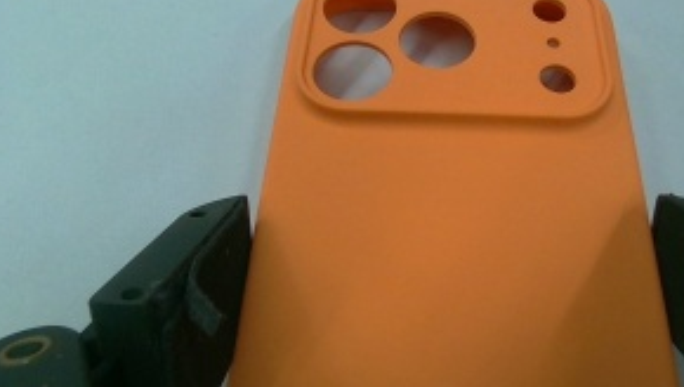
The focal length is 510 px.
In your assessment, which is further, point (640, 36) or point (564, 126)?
point (640, 36)

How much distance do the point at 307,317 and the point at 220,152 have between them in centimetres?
5.5

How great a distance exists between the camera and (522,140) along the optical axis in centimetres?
9.1

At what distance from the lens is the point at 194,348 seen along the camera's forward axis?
0.07 metres

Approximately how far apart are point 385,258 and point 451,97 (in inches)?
1.34

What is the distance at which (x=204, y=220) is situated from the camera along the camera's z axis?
84mm

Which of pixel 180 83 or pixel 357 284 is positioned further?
pixel 180 83

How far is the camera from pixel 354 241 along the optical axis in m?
0.09

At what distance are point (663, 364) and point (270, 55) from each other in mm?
111

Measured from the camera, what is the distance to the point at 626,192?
0.09 m

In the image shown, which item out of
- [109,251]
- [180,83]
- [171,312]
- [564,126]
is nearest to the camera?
[171,312]

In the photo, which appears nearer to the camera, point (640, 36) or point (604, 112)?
point (604, 112)

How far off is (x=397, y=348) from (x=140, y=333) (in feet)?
0.12

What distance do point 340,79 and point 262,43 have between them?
31mm

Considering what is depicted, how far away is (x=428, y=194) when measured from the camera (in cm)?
8.9

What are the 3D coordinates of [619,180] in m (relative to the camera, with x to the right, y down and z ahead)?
(0.049, -0.002, 0.086)

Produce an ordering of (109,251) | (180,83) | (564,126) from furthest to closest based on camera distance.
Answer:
1. (180,83)
2. (109,251)
3. (564,126)

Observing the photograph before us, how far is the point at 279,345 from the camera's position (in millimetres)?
80

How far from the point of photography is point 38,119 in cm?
13.3

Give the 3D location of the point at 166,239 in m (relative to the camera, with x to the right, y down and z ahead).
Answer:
(-0.026, 0.007, 0.080)

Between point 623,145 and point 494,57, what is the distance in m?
0.03

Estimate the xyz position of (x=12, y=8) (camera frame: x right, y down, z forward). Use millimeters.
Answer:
(-90, -51, 153)

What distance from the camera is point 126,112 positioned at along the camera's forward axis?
13.1 cm
